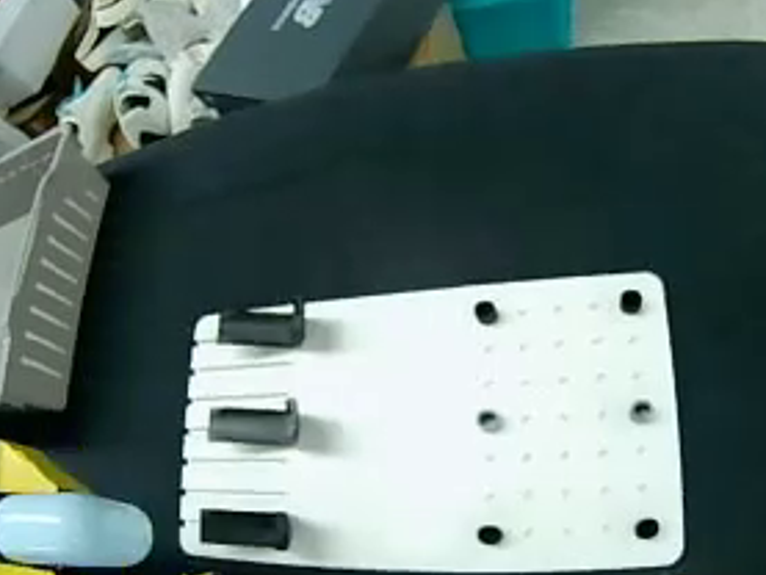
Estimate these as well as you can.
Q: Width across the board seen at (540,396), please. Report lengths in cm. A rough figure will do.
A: The width of the board seen at (540,396) is 16cm.
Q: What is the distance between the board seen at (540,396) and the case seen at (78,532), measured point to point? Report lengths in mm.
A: A string stretched from the board seen at (540,396) to the case seen at (78,532) would measure 231mm.
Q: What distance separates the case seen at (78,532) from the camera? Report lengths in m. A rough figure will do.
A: From the lens, the case seen at (78,532) is about 0.14m away.
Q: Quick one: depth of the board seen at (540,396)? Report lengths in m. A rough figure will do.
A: The depth of the board seen at (540,396) is 0.31m.
